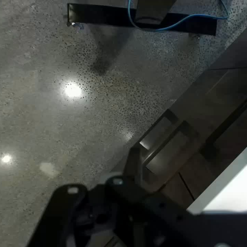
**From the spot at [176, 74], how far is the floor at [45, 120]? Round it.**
2 ft

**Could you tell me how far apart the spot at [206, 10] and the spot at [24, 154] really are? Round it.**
4 ft

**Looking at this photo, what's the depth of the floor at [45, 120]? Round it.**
4 ft

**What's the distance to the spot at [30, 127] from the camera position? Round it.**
4 ft

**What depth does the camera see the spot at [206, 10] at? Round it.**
4 ft

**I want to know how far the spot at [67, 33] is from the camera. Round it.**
4 ft

